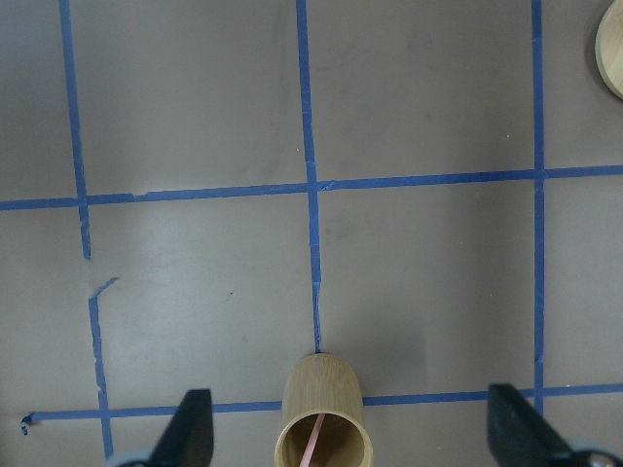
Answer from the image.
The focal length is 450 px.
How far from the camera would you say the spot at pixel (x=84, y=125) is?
0.477 m.
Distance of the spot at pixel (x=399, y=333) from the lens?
0.495 m.
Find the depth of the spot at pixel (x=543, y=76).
0.464 m.
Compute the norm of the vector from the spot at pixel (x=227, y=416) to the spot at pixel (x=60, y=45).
0.437 m.
